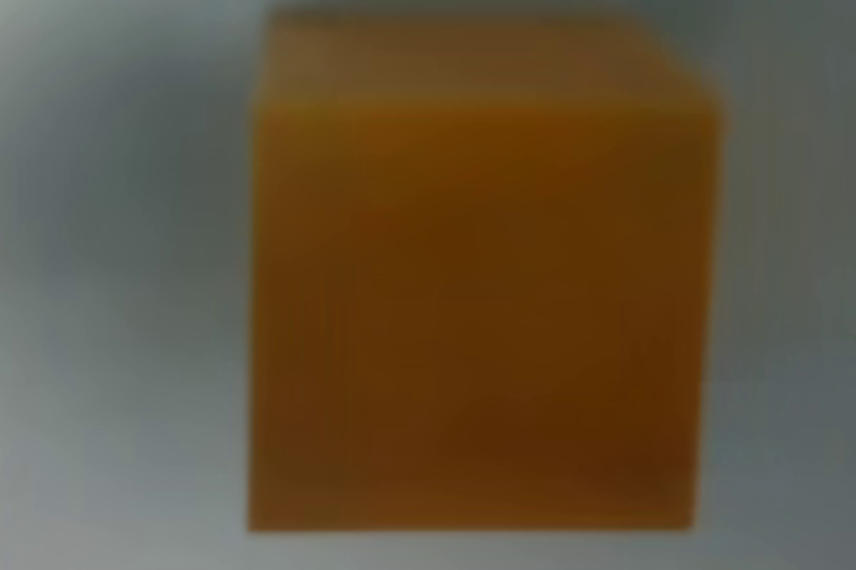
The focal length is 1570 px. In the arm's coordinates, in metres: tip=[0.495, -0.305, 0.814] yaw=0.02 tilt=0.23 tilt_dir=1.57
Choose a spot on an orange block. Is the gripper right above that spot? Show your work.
Orange block: pixel (488, 189)
Where the gripper would land: (399, 420)
Error right in the picture ≈ 0.007 m
Error up in the picture ≈ 0.020 m
Picture right, in the arm's axes = (cos(yaw), sin(yaw)) = (cos(0.02), sin(0.02)) = (1.000, 0.020)
Picture up, in the arm's axes = (-sin(yaw), cos(yaw)) = (-0.020, 1.000)
Move = error right · picture right + error up · picture up = 0.007 · (1.000, 0.020) + 0.020 · (-0.020, 1.000) = (0.007, 0.020) m
New position = tip + move = (0.495, -0.305) + (0.007, 0.020) = (0.502, -0.285) m
Distance to move = √(0.007² + 0.020²) = 0.021 m
Lined up (within 0.02 m)? 0.021 ≥ 0.02, so no
